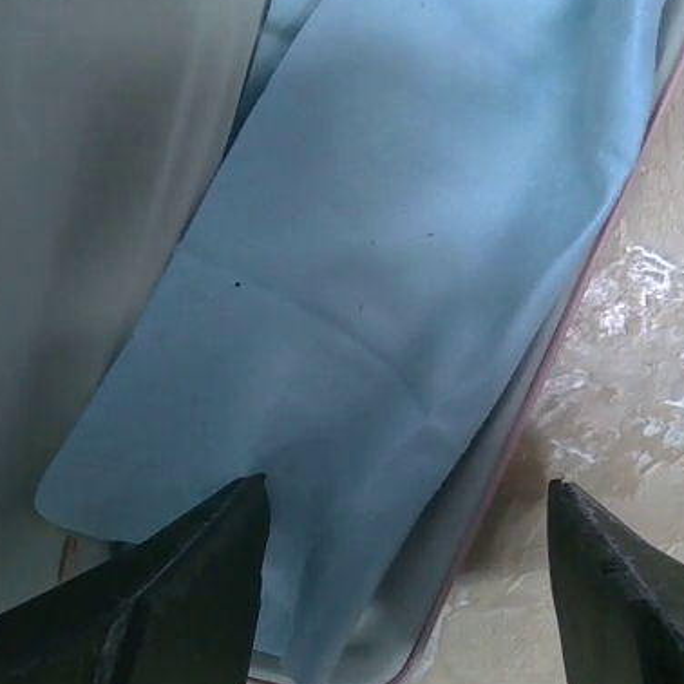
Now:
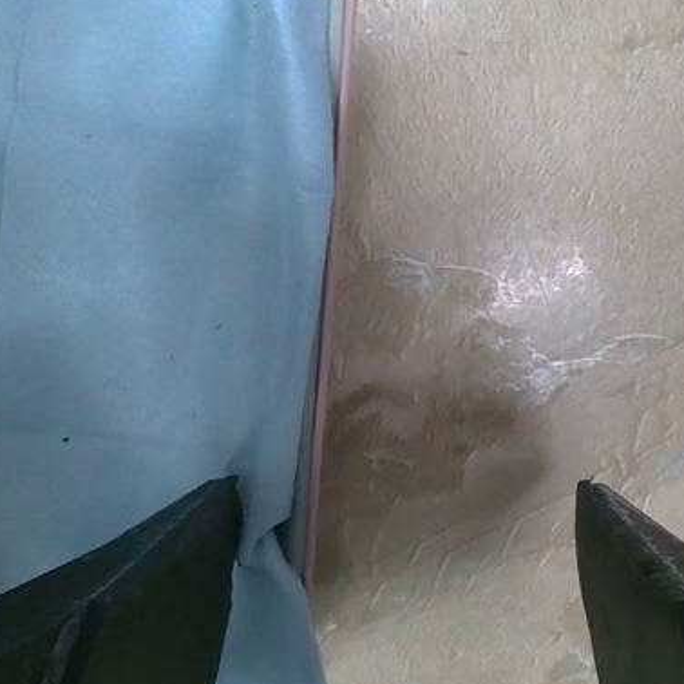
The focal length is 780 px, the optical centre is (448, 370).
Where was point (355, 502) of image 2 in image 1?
[528, 484]
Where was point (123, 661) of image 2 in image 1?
on the gripper
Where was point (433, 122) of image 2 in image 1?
out of view
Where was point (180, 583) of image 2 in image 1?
on the gripper
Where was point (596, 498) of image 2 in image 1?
on the gripper
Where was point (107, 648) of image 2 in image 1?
on the gripper
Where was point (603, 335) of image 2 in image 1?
out of view
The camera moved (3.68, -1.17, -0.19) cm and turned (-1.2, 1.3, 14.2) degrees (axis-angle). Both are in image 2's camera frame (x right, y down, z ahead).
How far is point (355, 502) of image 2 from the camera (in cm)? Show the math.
Match in image 1: (528, 484)
Lens distortion: small
Without the rotation = (528, 484) rotated by (1.2, -1.3, -14.2) degrees = (534, 446)
Disparity in x = 534 − 355 = 179 px
Pixels from centre = 534 − 448 = 86 px
Depth = (focal length × move right − pixels from centre × move ahead) / disparity = (780 × 3.68 − 86 × (-0.19)) / 179 = (2870.4 − (-16.34)) / 179 = 2886.74 / 179 = 16.1 cm
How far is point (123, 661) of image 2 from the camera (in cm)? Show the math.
Match in image 1: it moves with the camera, so can't triangulate
Estimated depth ≈ 9.2 cm
